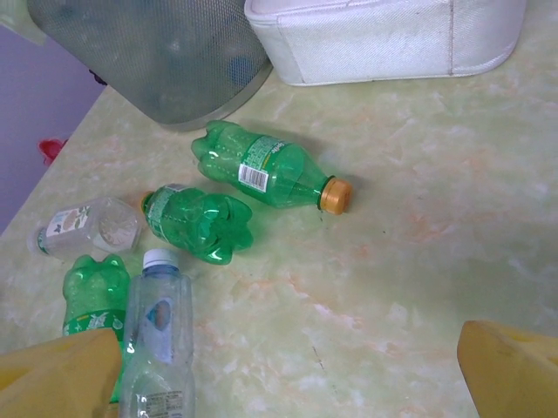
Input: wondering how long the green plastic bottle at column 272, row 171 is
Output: I'd put the green plastic bottle at column 272, row 171 at 16 centimeters.
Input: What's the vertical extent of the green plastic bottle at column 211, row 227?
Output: I'd say 7 centimeters.
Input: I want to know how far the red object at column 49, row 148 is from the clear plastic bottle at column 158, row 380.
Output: The distance is about 54 centimeters.
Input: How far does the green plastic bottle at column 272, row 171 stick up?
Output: I'd say 6 centimeters.
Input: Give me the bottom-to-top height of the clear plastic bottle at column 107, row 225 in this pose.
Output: It's 7 centimeters tall.
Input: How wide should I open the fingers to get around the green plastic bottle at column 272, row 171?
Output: Close to 6 centimeters.
